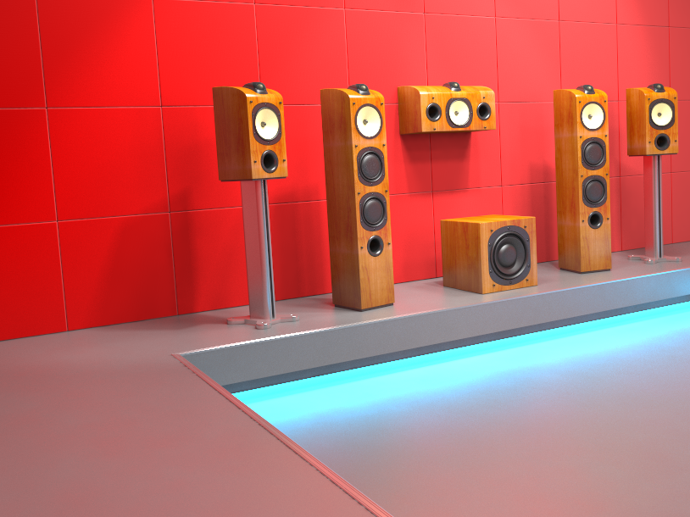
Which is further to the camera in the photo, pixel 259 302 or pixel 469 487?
pixel 259 302

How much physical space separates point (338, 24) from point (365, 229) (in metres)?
1.20

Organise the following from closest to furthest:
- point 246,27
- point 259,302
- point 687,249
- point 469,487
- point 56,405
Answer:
1. point 469,487
2. point 56,405
3. point 259,302
4. point 246,27
5. point 687,249

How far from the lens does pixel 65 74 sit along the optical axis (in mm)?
3353

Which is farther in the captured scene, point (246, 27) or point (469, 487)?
point (246, 27)

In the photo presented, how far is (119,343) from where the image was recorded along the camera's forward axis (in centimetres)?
314

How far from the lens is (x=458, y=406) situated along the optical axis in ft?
9.36

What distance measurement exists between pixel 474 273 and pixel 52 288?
1994 mm

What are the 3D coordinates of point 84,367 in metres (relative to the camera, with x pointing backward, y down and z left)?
(-2.79, 0.40, 0.95)

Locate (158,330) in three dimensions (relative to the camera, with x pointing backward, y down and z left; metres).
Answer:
(-3.37, 0.32, 0.82)

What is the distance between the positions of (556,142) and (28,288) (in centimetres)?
288

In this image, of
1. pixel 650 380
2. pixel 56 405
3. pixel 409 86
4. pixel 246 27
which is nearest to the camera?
pixel 56 405

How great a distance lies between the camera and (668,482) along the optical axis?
6.87ft

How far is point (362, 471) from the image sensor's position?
2.31 metres

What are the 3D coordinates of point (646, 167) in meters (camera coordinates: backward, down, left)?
(-4.47, -0.55, -1.82)

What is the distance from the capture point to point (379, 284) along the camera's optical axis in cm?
354

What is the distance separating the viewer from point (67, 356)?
298 centimetres

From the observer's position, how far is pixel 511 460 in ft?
7.60

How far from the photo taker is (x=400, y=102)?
13.5ft

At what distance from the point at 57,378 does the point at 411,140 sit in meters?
2.32

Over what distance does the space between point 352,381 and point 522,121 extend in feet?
7.03

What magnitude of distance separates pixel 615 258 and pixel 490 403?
2207 mm

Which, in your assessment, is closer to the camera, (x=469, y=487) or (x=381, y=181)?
(x=469, y=487)
